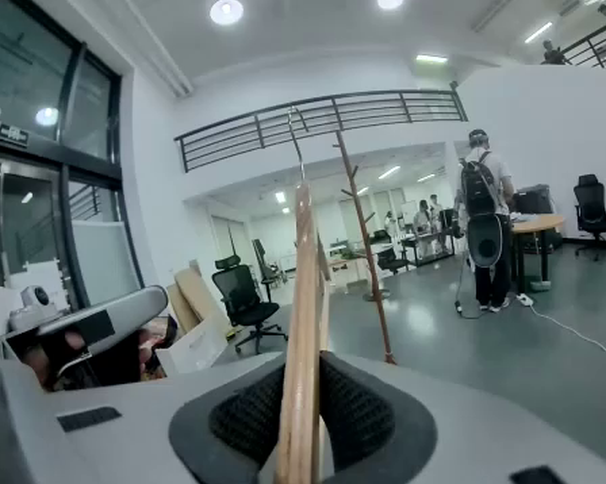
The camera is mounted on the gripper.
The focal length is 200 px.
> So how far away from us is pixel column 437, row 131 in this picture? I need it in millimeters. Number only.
3770
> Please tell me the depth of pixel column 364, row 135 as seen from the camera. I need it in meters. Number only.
3.716
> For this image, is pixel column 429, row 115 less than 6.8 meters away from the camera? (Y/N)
Y
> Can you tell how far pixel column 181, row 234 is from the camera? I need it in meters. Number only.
3.404
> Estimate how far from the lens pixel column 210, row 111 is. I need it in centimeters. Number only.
375.4
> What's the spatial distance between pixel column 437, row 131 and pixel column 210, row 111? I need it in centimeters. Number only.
498.4
